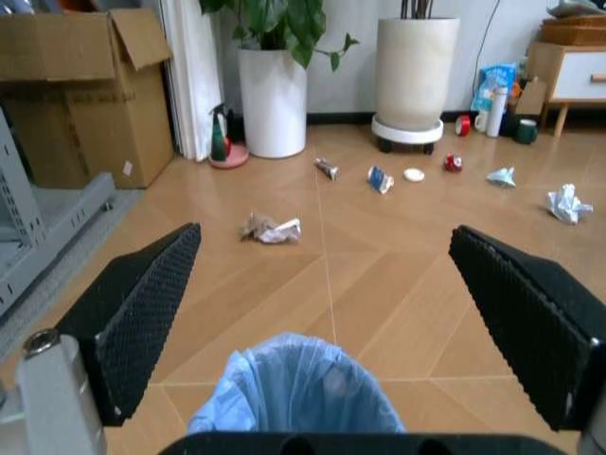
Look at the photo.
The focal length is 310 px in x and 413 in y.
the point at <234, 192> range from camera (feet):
4.3
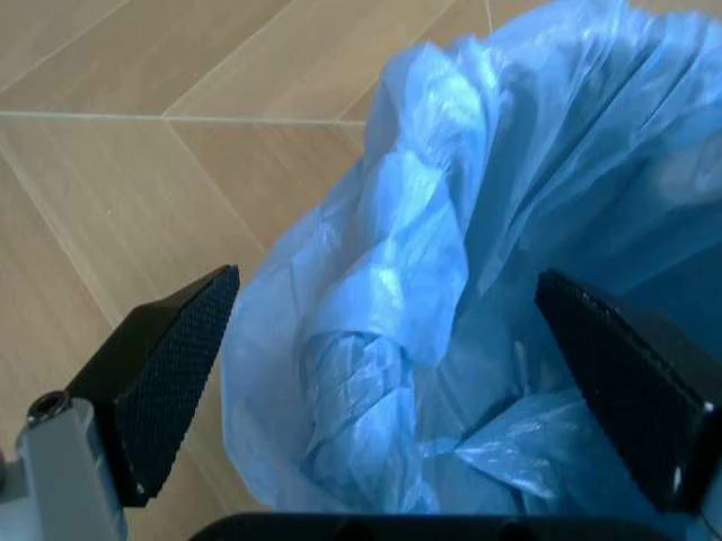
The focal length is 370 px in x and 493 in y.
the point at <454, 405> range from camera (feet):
0.9
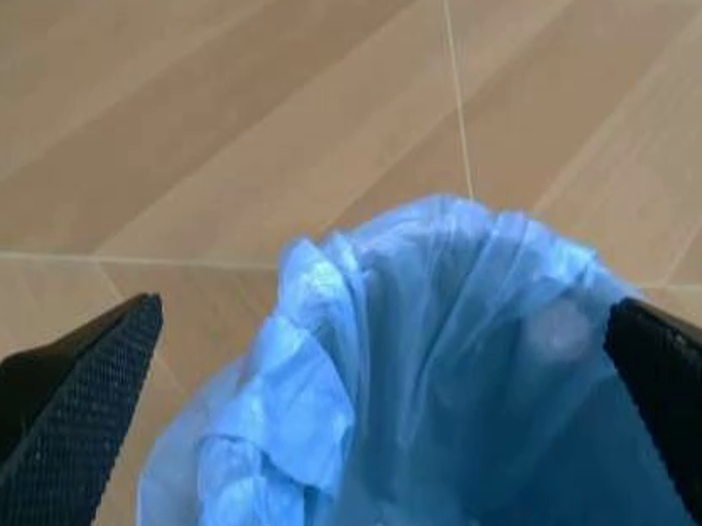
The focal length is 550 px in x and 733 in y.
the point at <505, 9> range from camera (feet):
2.5
